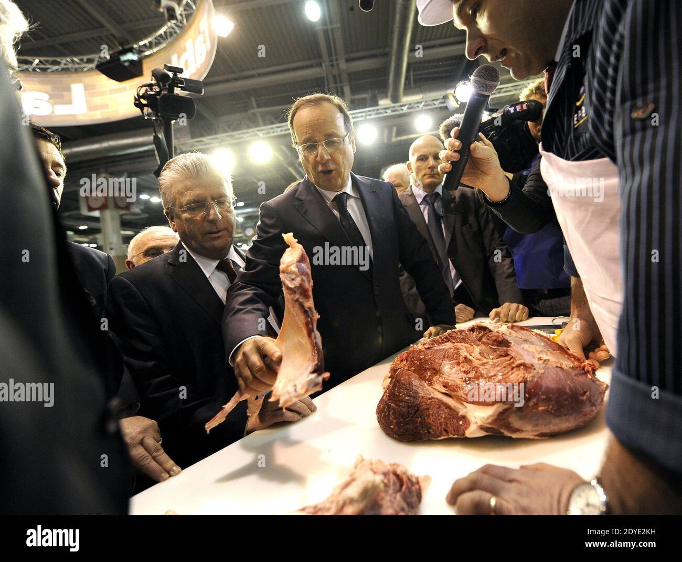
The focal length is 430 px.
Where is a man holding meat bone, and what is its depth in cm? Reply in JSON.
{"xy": [336, 284], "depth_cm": 110.1}
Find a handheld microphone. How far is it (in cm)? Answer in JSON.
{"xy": [472, 120], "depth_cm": 99.8}
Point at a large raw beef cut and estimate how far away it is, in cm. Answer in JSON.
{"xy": [487, 386], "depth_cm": 82.0}
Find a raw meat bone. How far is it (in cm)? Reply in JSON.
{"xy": [291, 339], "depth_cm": 83.1}
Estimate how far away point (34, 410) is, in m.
0.433
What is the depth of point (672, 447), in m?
0.445
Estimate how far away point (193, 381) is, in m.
1.039
